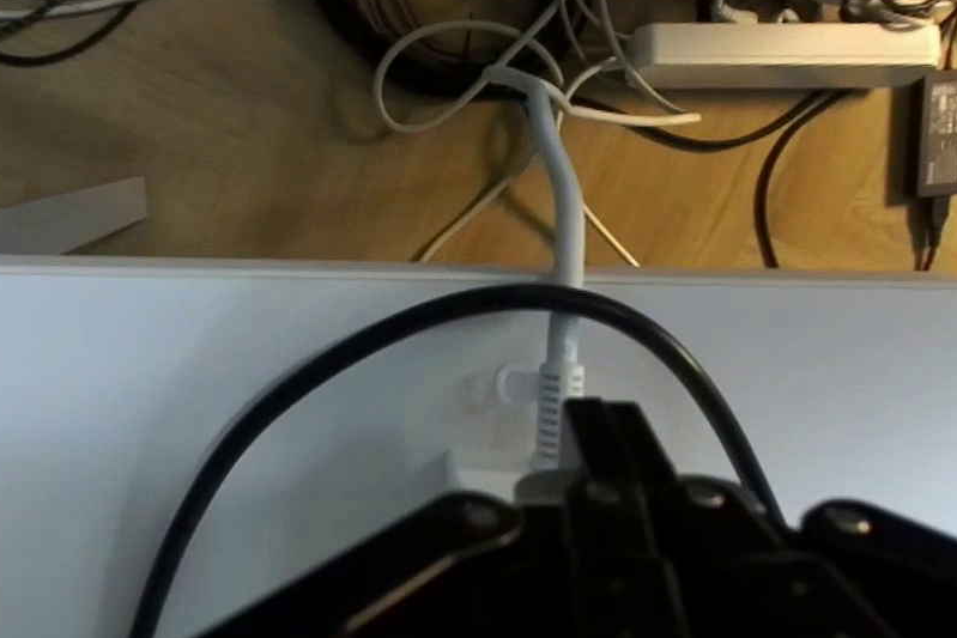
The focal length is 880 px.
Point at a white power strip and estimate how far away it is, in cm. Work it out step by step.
Position in the image: (685, 55)
Opposite edges: (630, 56), (939, 56)
Size in the image = 939 − 630 = 309 px
Real size ≈ 32.4 cm
Depth = focal length × real size / size in the image = 880 × 32.4 / 309 = 92.3 cm
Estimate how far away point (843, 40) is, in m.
0.90
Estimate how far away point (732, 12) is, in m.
0.90
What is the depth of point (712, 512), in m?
0.12
